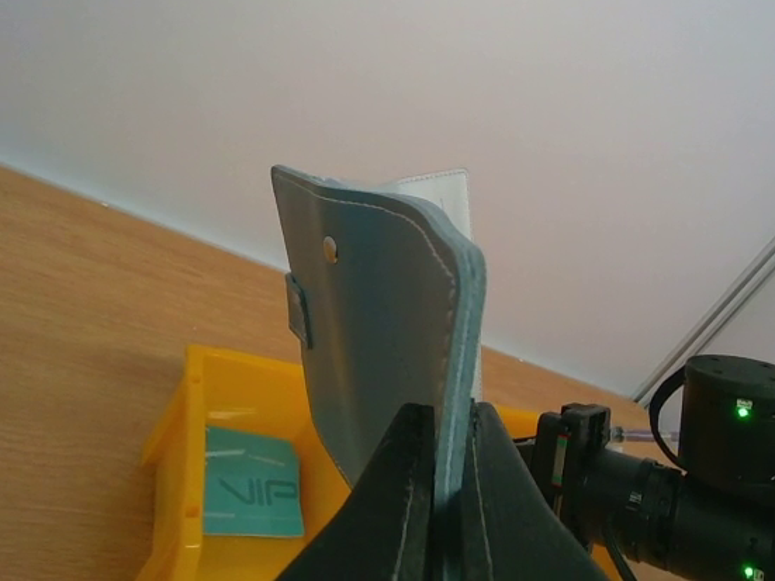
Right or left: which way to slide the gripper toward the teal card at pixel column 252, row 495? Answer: left
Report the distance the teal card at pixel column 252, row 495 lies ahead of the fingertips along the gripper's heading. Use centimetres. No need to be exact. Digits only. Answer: 18
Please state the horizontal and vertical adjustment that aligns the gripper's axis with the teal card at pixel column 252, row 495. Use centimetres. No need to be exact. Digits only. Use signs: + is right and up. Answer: -13, -24
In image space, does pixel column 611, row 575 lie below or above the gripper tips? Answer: below
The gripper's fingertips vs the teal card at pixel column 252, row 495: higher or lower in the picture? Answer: higher
